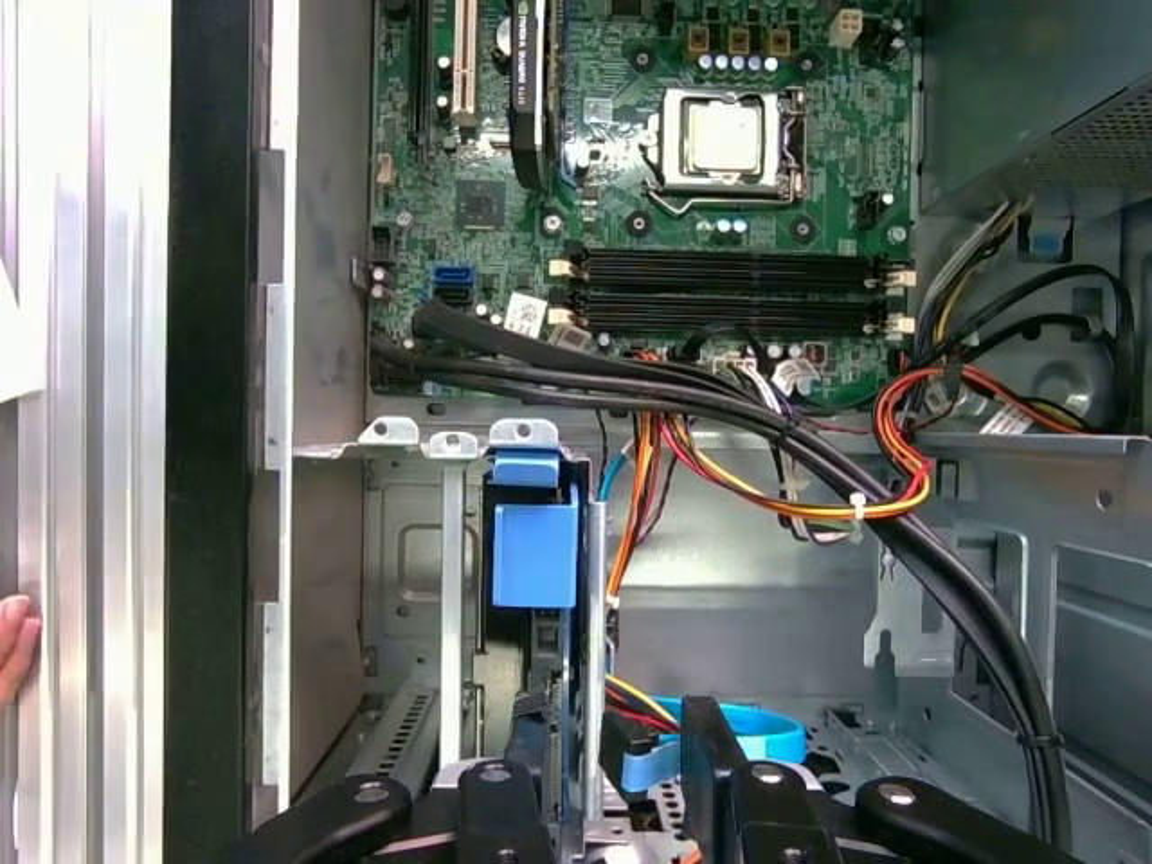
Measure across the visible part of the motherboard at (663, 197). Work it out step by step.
Physical size ≈ 24.6 cm
Opposite edges: (372, 192), (909, 202)
Size in the image = √((909 - 372)² + (202 - 192)²) = 537 px
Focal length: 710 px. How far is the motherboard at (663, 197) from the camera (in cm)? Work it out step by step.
Depth = focal length · physical size / size in the image = 710 · 24.6 / 537 = 32.5 cm
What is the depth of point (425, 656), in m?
0.336
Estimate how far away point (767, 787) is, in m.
0.103
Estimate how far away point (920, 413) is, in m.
0.324
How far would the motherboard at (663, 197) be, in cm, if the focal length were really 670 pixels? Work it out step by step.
Depth = focal length · physical size / size in the image = 670 · 24.6 / 537 = 30.7 cm
